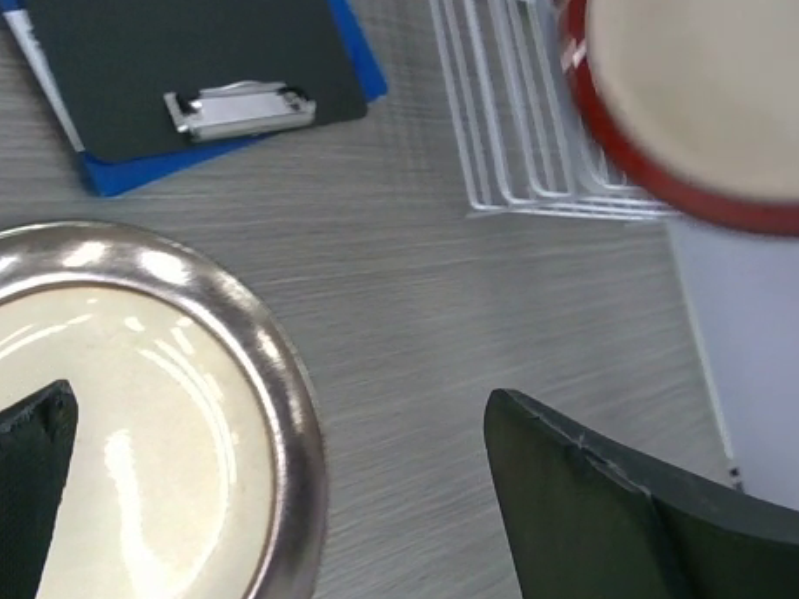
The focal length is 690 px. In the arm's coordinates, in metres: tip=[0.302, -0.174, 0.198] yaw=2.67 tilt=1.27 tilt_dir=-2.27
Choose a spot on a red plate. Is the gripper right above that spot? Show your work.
Red plate: pixel (754, 215)
Going straight down, the gripper lands at: (37, 465)
Gap right in the picture: about 0.236 m
Gap up in the picture: about 0.103 m
Picture right, in the arm's axes = (cos(yaw), sin(yaw)) = (cos(2.67), sin(2.67)) = (-0.891, 0.454)
Picture up, in the arm's axes = (-sin(yaw), cos(yaw)) = (-0.454, -0.891)
Move = gap right * picture right + gap up * picture up = 0.236 * (-0.891, 0.454) + 0.103 * (-0.454, -0.891) = (-0.257, 0.015) m
New position = tip + move = (0.302, -0.174) + (-0.257, 0.015) = (0.045, -0.159) m
Length of the move = sqrt((-0.257)^2 + 0.015^2) = 0.257 m
Lined up (within 0.02 m)? 0.257 >= 0.02, so no
